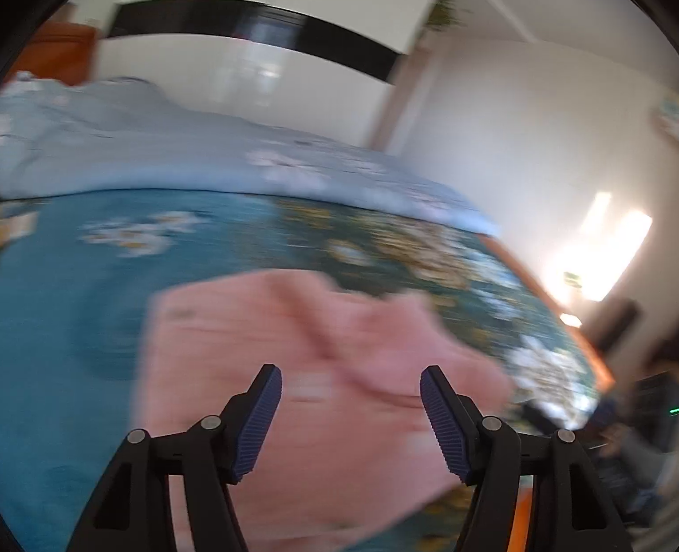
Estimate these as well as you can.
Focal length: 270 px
the white wardrobe located at [237, 81] depth (meters) = 1.36
the spot at [570, 297] range from camera (meters) = 1.50
the pale blue flowered quilt located at [166, 152] distance from lens (meters) = 0.54
distance between the spot at [558, 269] and the spot at [536, 121] (meters) = 1.36
